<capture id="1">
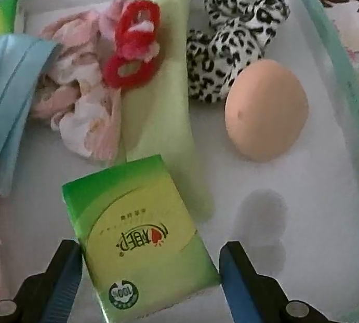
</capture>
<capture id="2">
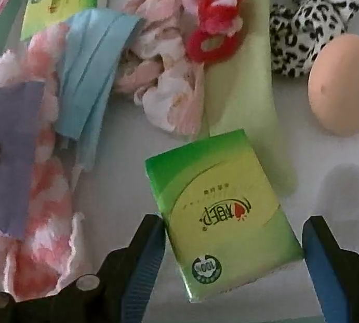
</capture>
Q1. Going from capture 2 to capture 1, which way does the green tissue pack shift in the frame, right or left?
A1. left

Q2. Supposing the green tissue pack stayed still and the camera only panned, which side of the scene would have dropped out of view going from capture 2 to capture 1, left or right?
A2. left

